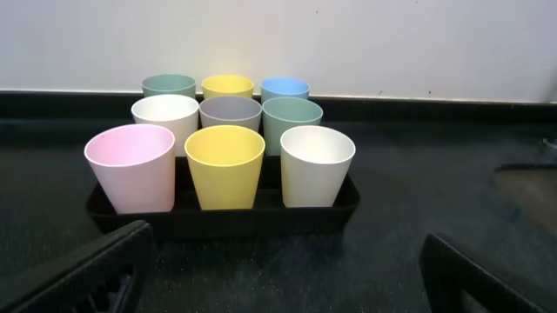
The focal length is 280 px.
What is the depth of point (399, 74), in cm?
51.2
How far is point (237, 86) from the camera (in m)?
0.423
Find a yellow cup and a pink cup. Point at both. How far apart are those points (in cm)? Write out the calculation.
Yellow cup: at (224, 147), depth ~ 29.8 cm
Pink cup: at (130, 151), depth ~ 28.9 cm
Gap across the image ~ 9.5 cm
Depth gap = 29.8 - 28.9 = 0.9 cm
Total distance = sqrt(gap across the image**2 + depth gap**2) = sqrt(9.5**2 + 0.9**2) = 9.5 cm
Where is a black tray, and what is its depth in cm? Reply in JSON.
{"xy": [188, 223], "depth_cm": 26.4}
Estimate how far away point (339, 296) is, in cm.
23.8
